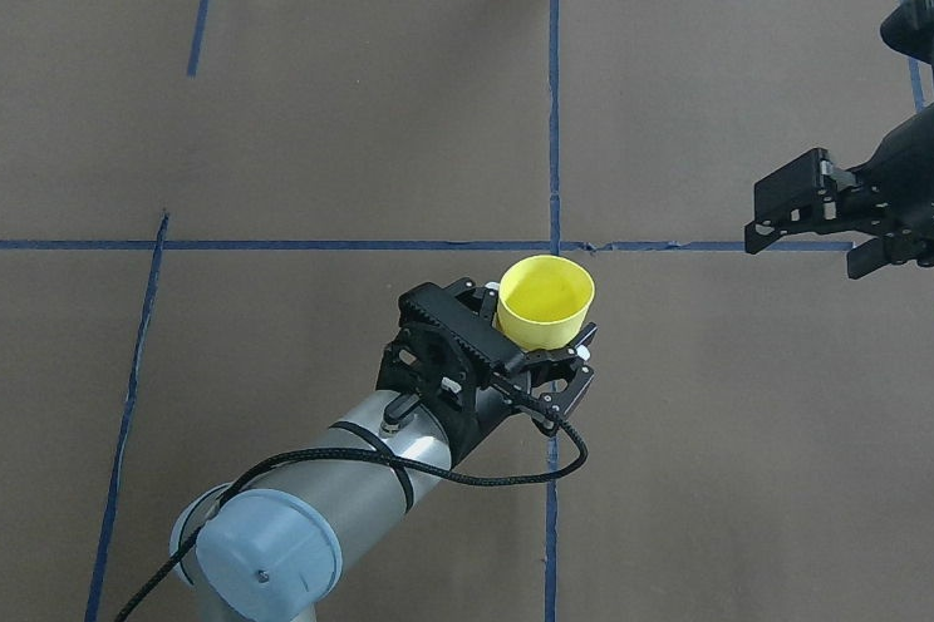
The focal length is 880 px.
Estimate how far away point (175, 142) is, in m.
0.936
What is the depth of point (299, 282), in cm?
88.4
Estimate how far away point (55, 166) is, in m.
0.929
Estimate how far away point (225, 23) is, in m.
0.984
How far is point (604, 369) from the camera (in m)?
0.852
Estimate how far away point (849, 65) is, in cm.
97.8
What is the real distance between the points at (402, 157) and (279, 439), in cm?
32.5
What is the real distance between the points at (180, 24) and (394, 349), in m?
0.655
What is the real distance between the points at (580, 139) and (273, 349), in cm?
38.6
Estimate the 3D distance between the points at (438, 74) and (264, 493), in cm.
60.9
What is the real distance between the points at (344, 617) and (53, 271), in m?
0.467
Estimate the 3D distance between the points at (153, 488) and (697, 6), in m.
0.770
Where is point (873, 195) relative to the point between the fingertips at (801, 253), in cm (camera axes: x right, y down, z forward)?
1.6, -2.4, -10.5
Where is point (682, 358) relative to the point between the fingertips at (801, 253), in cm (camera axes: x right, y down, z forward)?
-6.0, 7.8, 21.7
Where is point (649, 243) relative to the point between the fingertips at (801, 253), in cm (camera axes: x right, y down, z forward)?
-8.8, -3.9, 26.2
